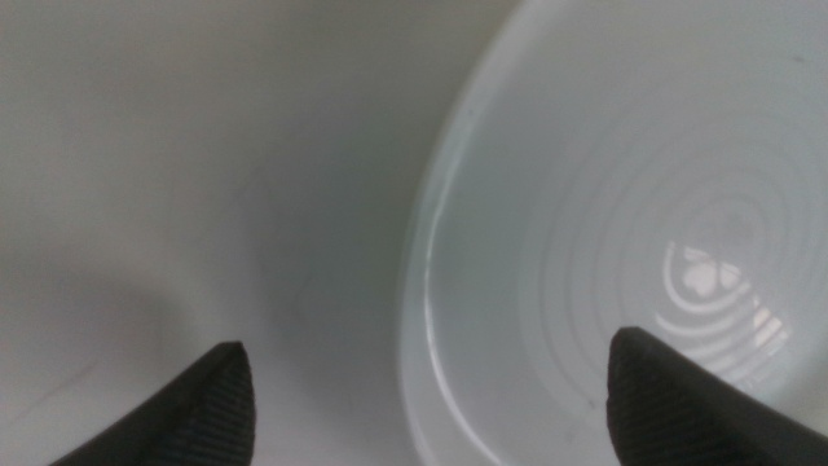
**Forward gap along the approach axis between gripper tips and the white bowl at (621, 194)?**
Approx. 0.039 m.

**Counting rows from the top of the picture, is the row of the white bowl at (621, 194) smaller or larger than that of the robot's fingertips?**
Smaller.

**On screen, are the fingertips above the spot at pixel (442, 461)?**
Yes.

